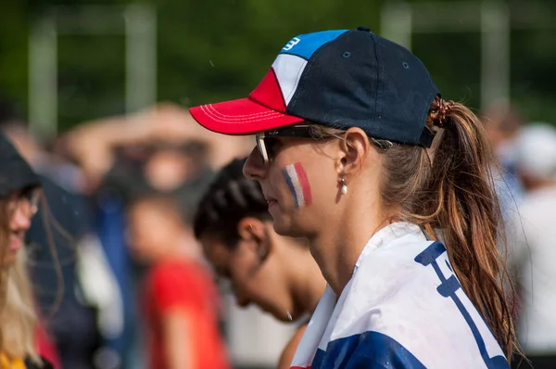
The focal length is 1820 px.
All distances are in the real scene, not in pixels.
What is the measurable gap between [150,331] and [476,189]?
6517 millimetres

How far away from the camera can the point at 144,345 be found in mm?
13070

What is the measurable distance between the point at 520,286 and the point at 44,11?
46.7 metres

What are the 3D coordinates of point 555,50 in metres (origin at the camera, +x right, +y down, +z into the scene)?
(6.99, -3.37, 45.72)

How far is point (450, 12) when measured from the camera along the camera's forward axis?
42.5 metres

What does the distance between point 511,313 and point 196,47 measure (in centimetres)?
4116

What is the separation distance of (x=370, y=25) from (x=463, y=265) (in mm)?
41365

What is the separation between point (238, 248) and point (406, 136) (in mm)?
2279

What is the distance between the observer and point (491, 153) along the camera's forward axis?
171 inches

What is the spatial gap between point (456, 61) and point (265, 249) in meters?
38.0

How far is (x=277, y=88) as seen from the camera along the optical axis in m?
4.04

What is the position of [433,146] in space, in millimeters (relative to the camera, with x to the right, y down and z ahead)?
(366, -91, 4277)

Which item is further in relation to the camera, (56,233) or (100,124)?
(100,124)

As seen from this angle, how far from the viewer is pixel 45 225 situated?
6500 millimetres

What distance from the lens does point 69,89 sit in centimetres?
4325

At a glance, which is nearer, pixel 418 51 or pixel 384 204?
pixel 384 204

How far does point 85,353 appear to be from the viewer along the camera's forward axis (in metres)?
12.6

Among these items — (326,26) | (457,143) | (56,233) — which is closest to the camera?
(457,143)

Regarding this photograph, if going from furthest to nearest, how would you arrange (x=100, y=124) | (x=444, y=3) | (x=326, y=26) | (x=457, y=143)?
(x=444, y=3) → (x=326, y=26) → (x=100, y=124) → (x=457, y=143)

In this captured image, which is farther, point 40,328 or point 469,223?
point 40,328

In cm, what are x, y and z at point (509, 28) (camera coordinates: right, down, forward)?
(546, -369, 4287)

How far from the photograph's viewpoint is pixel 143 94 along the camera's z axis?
41.5 meters

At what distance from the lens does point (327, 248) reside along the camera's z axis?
4.07 metres
